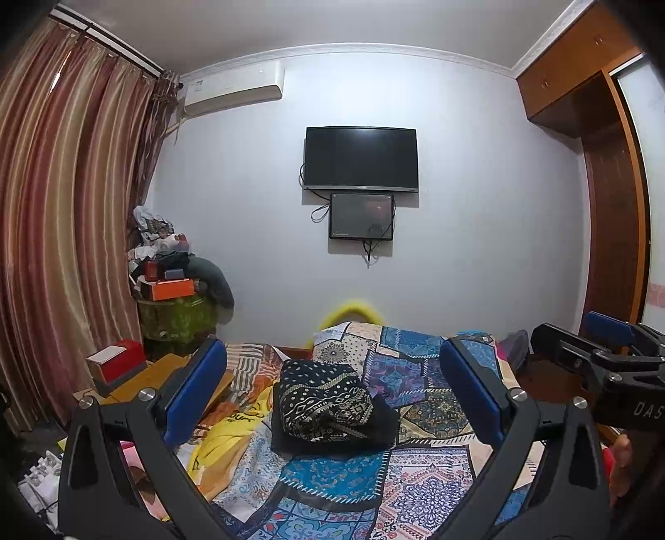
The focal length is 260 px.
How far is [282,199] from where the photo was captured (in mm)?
1604

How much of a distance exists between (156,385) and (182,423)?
0.819 meters

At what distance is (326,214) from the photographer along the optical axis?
5.234ft

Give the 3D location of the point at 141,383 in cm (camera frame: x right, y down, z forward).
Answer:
(-63.6, 38.0, 60.7)

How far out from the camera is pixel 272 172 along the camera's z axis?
1588 millimetres

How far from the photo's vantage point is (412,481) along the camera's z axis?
0.315m

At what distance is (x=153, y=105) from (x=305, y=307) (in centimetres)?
200.1

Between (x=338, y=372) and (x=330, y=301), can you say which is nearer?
(x=338, y=372)

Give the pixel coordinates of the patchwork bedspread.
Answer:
(341, 490)

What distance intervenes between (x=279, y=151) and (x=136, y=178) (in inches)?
44.10

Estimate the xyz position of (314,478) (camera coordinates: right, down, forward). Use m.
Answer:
(-0.035, 0.406, 0.371)

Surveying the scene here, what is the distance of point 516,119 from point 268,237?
2143 mm

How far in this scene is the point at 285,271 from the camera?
165.8 cm

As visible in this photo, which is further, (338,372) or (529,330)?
(529,330)

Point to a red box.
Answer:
[119, 362]

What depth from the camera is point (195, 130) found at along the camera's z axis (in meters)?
1.590

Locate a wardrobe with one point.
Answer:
(615, 187)

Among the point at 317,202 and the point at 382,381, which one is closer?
the point at 382,381

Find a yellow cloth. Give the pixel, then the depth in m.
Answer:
(220,440), 0.403 m

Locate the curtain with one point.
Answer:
[62, 229]

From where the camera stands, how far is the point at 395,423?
1.616ft

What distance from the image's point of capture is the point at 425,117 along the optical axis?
145.4 centimetres
